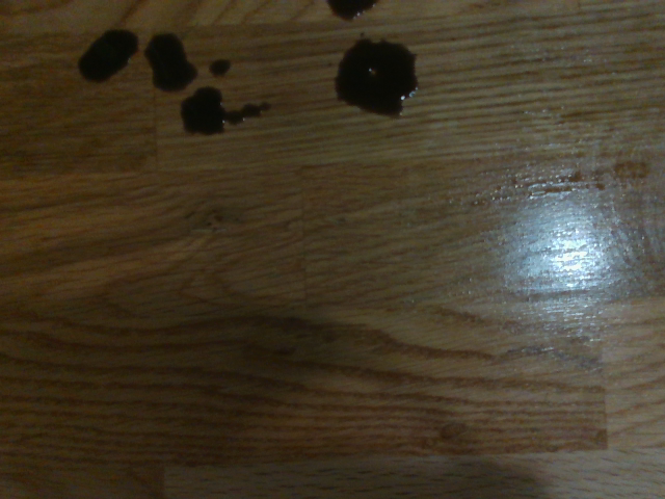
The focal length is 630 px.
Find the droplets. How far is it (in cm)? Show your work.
Position in the image: (374, 75)
Edges: (339, 68), (417, 84)
Apparent size = sqrt((417 - 339)^2 + (84 - 68)^2) = 80 px
Real size: about 2.8 cm
Distance from the camera = focal length * real size / apparent size = 630 * 2.8 / 80 = 22.1 cm
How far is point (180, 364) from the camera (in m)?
0.22
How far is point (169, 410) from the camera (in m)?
0.22
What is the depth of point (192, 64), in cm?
22.6
